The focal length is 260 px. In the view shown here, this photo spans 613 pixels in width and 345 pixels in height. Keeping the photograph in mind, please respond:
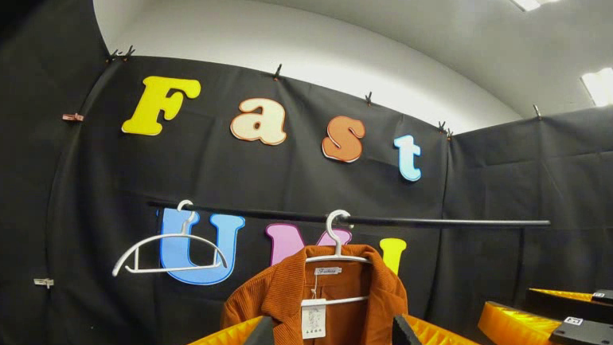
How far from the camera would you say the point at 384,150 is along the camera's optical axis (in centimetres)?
119.6

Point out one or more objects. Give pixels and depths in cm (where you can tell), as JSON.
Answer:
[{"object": "white hanger", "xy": [338, 245]}, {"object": "black rail", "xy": [382, 220], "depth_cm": 41.8}]

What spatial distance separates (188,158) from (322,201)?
1.900 ft

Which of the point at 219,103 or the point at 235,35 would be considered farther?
the point at 235,35

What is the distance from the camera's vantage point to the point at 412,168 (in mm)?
1183

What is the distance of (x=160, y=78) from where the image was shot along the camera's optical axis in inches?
39.94

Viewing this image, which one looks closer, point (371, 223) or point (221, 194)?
point (371, 223)

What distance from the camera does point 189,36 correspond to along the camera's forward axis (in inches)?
55.92

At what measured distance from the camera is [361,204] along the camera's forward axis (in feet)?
3.486

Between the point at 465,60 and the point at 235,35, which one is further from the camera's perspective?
the point at 465,60

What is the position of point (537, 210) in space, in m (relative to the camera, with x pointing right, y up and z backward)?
(0.970, -0.149, -0.734)

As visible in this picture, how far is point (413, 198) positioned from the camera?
110.9cm

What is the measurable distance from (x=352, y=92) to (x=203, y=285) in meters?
1.271

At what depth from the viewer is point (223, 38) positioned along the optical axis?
149.8 centimetres

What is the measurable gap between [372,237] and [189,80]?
3.863 feet

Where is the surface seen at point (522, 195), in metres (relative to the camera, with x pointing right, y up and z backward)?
(0.922, -0.082, -0.800)

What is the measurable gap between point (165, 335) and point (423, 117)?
1.818 meters

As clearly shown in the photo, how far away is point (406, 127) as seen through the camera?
4.248 ft
